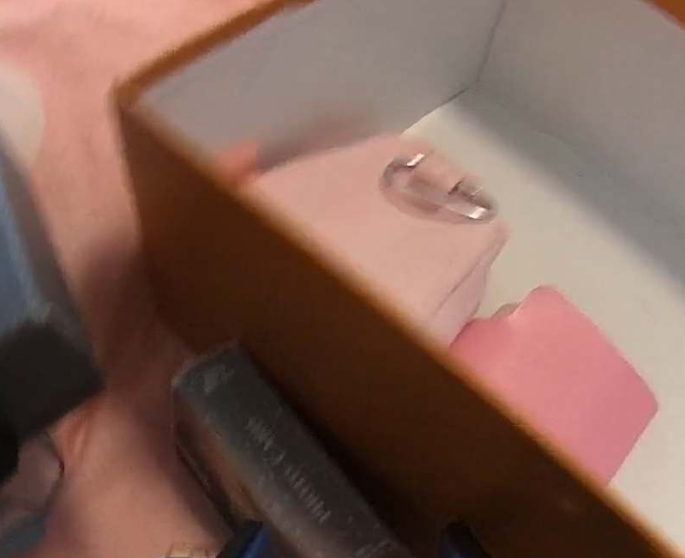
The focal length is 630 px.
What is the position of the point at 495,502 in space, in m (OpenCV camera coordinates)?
(0.036, 0.051, 0.141)

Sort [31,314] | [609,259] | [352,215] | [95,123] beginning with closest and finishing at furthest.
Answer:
[31,314] → [95,123] → [352,215] → [609,259]

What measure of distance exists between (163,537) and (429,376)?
0.393ft

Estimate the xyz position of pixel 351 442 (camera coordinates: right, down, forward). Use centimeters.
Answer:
(0.2, 4.6, 17.8)

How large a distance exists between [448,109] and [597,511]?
0.806 ft

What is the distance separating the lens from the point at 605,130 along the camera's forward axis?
29.8 cm

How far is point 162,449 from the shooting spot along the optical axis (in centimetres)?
21.3

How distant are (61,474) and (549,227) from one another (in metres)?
0.230

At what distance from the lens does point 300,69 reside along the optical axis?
20.3 cm

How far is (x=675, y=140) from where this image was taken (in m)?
0.272

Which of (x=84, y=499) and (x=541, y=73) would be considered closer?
(x=84, y=499)

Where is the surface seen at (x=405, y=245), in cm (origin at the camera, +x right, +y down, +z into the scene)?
(2.2, -1.2, 22.6)

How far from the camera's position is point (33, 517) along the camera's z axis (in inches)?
7.37

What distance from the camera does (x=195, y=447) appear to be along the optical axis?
190mm

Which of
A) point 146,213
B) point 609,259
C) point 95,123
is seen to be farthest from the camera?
point 609,259

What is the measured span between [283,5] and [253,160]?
0.058 meters

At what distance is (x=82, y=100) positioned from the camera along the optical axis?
0.658ft

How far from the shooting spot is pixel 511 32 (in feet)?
0.989

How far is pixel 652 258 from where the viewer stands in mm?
287

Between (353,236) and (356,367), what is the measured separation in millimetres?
81

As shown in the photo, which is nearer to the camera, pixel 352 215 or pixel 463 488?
pixel 463 488

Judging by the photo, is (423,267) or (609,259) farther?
(609,259)

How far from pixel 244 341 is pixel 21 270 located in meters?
0.084
